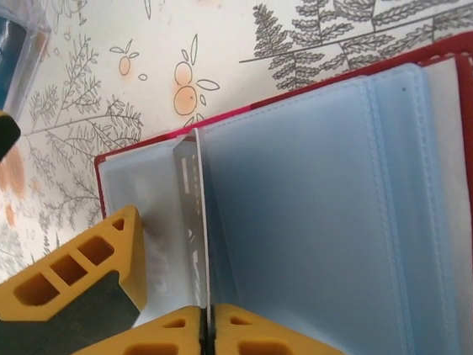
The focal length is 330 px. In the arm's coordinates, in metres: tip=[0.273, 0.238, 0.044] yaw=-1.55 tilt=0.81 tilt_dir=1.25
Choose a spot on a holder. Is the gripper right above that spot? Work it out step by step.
Holder: at (315, 184)
Spot straight below the gripper: (260, 291)
Error right in the image ≈ 0.017 m
Error up in the image ≈ 0.039 m
Image right, in the arm's axes = (cos(yaw), sin(yaw)) = (cos(-1.55), sin(-1.55)) = (0.021, -1.000)
Image up, in the arm's axes = (-sin(yaw), cos(yaw)) = (1.000, 0.021)
Move = error right * image right + error up * image up = 0.017 * (0.021, -1.000) + 0.039 * (1.000, 0.021) = (0.039, -0.016) m
New position = tip + move = (0.273, 0.238) + (0.039, -0.016) = (0.312, 0.222) m
Distance to move = sqrt(0.039^2 + (-0.016)^2) = 0.042 m
Lined up (within 0.02 m)? 0.042 >= 0.02, so no
